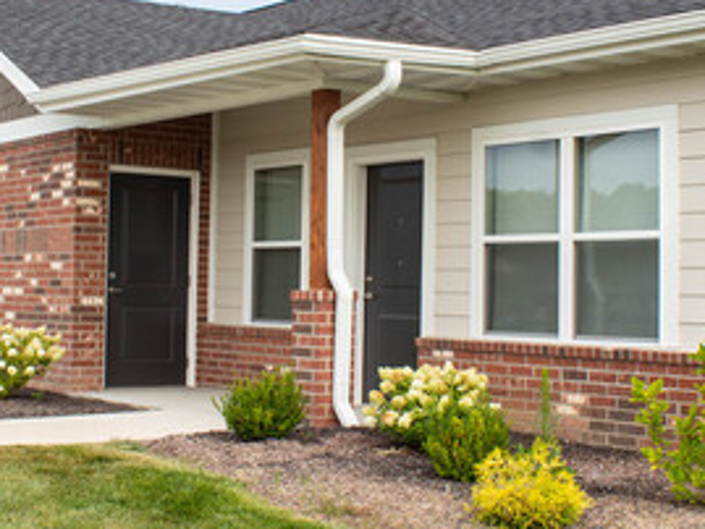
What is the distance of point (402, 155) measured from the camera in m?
10.9

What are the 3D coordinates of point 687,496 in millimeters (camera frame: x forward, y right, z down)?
(7311, 1785, 1233)

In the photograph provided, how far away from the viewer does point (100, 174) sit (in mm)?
12927

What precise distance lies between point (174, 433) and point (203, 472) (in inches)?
71.1

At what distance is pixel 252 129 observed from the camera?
12975mm

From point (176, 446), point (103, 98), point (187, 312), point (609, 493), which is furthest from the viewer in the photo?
point (187, 312)

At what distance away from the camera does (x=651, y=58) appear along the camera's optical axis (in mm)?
8866

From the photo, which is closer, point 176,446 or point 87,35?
point 176,446

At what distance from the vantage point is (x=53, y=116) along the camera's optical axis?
13.2 m

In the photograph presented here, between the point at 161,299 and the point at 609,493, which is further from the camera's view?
the point at 161,299

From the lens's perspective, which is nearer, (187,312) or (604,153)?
(604,153)

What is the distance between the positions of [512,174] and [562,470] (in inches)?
126

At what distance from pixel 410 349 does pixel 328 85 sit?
258 cm

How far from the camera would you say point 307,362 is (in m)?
9.78

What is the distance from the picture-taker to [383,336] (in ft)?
38.1

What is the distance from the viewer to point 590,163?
30.9ft

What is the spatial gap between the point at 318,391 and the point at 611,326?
2.13m

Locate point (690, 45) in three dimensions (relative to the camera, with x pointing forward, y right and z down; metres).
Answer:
(8.40, 2.11, -1.37)

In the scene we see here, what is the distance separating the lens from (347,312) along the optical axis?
9.77 metres

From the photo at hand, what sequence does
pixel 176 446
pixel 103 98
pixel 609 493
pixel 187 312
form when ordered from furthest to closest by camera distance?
pixel 187 312 → pixel 103 98 → pixel 176 446 → pixel 609 493

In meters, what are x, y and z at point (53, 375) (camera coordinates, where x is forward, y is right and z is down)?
(13.01, -2.94, 1.09)

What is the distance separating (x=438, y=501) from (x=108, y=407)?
5003 mm

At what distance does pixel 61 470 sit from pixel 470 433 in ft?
7.96
